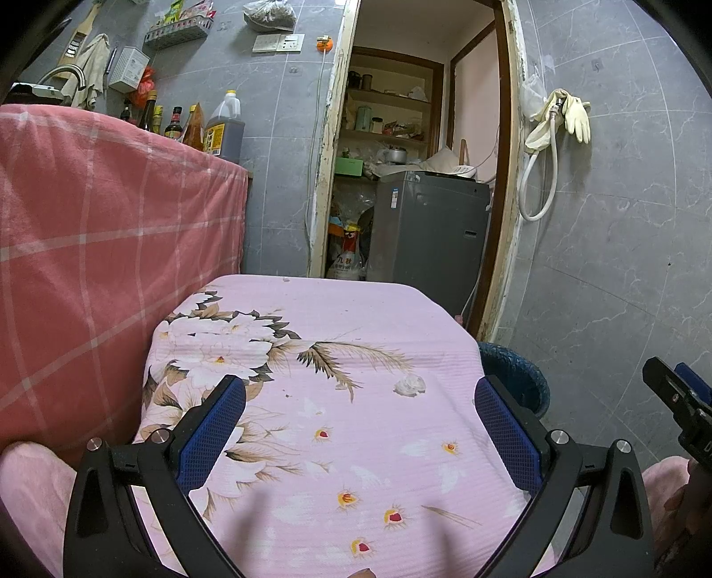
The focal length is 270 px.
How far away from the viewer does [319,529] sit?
0.117m

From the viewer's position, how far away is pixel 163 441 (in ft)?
0.190

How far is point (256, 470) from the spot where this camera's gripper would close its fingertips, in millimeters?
107

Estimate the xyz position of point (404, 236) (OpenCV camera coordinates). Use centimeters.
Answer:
(21.9, -29.3, 122.9)

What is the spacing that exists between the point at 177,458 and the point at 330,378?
0.215 meters

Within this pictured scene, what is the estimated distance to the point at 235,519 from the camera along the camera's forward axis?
4.35 inches

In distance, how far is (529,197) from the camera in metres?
0.839

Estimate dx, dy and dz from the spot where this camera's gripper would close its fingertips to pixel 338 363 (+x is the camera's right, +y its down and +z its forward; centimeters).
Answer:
(-2.0, 3.4, 15.8)

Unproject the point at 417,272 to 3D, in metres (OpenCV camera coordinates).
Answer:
(0.291, -0.134, 1.296)

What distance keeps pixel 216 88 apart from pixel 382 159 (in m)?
1.515

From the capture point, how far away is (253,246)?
2.674ft

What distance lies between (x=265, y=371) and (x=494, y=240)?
1.022m

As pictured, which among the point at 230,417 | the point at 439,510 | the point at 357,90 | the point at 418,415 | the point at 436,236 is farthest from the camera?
the point at 357,90

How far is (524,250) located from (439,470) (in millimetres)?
1005

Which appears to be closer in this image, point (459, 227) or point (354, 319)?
point (354, 319)

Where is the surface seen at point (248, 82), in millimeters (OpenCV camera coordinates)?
(-353, -705, 623)

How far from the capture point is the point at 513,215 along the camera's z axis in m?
0.875

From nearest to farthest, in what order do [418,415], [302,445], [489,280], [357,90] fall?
1. [302,445]
2. [418,415]
3. [489,280]
4. [357,90]

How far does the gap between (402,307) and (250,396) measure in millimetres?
314

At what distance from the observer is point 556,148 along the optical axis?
0.641 metres

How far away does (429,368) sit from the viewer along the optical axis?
298 mm

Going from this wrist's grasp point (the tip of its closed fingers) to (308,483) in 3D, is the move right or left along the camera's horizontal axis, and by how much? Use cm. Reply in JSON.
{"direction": "left", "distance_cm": 3.2}

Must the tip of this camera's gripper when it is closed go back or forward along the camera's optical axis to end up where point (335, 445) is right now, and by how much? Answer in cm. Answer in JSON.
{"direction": "forward", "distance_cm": 5.4}

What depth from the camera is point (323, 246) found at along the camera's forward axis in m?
0.873

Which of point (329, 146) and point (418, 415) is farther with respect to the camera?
point (329, 146)

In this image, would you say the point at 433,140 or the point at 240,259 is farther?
the point at 433,140

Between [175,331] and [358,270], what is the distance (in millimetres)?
1557
